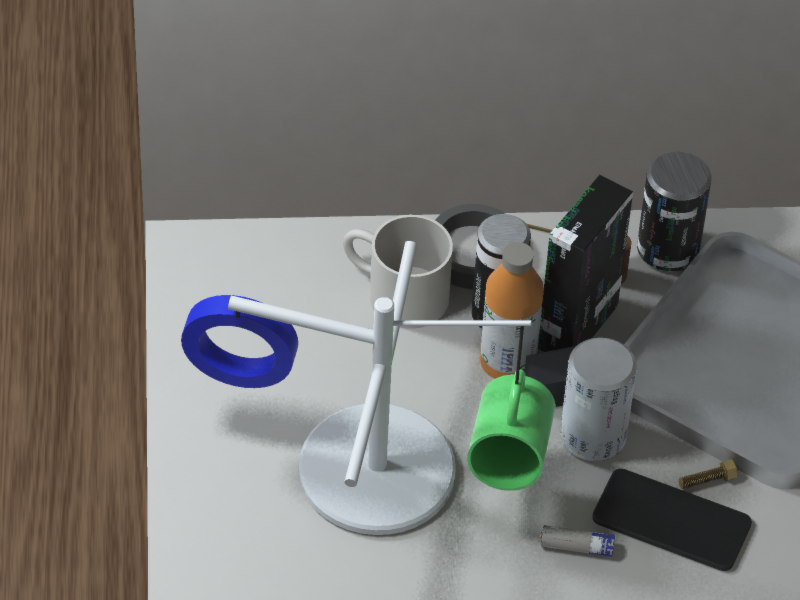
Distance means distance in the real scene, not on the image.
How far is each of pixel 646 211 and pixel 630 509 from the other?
33.5cm

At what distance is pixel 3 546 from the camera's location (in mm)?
3994

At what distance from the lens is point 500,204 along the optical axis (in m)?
3.783

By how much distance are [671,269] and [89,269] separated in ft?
3.890

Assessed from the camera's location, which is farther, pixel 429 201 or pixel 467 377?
pixel 429 201

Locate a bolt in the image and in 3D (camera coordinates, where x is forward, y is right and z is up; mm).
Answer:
(710, 475), at (3150, 306, -173)

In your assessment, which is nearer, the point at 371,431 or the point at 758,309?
the point at 371,431

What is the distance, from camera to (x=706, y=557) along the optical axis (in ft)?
10.152

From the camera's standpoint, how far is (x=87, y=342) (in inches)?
165.47

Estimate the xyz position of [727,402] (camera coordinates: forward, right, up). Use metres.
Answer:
(3.221, 0.330, -0.103)

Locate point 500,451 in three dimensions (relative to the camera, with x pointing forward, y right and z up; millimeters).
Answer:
(3083, 97, -146)

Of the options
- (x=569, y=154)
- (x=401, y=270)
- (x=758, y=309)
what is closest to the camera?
(x=401, y=270)

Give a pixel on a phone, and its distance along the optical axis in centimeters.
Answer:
[672,519], 312.1 centimeters

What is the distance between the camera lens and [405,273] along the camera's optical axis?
3.086 metres

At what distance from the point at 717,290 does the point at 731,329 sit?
5.3 centimetres

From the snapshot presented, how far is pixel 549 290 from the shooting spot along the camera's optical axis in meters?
3.182

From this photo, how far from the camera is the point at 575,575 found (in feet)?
10.125

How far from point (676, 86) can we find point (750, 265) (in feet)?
1.217

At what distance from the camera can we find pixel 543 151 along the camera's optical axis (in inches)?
146.19
